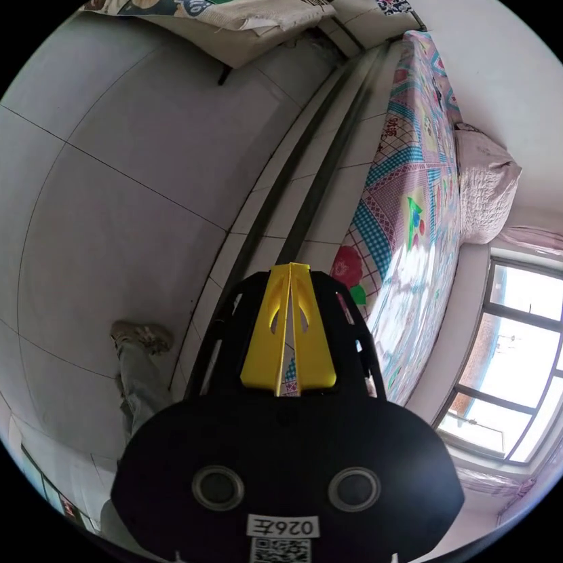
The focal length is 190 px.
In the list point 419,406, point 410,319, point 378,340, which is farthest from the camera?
point 419,406

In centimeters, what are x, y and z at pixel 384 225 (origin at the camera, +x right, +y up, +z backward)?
(16.3, 8.7, -26.9)

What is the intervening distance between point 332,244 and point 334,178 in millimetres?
187

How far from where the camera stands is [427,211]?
14.22 inches

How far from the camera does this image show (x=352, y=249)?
286 mm

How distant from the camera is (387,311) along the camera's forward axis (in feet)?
1.006

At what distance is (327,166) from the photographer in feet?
1.251

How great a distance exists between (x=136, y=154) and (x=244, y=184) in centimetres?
45.6

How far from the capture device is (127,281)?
0.575 metres

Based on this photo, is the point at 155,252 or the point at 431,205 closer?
the point at 431,205

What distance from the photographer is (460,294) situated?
1.528m

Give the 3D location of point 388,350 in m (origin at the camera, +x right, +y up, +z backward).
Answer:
(0.241, -0.161, -0.382)

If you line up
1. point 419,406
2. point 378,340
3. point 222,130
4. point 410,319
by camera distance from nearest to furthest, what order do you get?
point 378,340 < point 410,319 < point 222,130 < point 419,406

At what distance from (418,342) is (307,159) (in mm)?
842

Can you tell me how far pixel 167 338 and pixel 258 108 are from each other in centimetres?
109.2

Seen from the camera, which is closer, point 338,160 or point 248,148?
point 338,160

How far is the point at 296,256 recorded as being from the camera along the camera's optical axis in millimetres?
387

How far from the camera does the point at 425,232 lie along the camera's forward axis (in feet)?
1.216

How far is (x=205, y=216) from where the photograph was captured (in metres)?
0.701

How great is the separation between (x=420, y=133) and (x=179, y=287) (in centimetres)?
93.5

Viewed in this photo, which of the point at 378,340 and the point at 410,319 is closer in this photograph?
the point at 378,340

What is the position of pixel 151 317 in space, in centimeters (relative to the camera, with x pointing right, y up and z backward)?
(-51.7, -14.7, -66.3)

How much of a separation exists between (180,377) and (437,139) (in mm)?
1351
